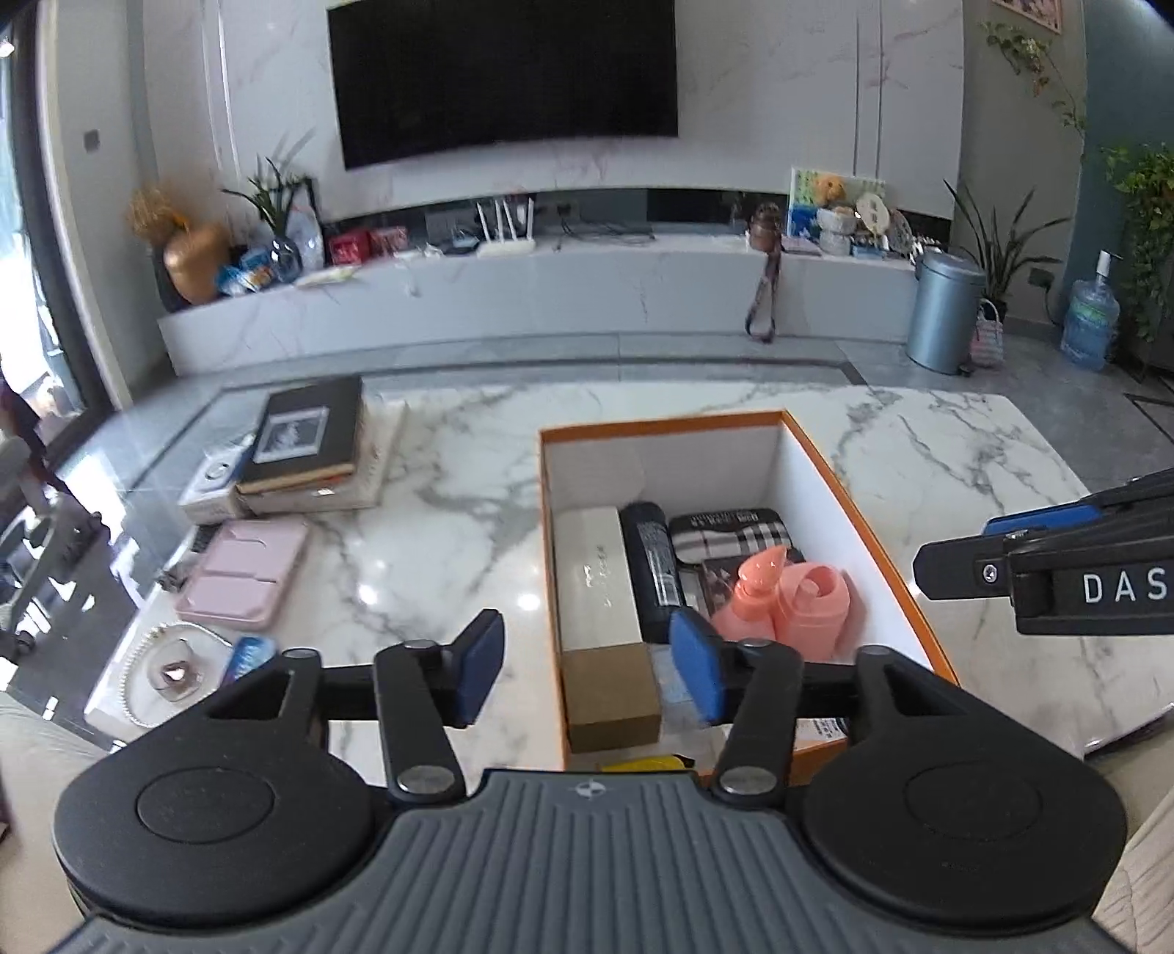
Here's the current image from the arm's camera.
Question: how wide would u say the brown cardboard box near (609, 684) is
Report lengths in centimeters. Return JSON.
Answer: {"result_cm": 5.8}

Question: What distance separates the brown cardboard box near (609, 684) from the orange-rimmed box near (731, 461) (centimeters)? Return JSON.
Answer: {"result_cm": 23.7}

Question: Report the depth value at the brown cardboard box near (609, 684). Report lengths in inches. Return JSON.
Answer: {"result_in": 13.1}

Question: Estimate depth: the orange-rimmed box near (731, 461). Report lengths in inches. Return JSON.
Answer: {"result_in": 18.8}

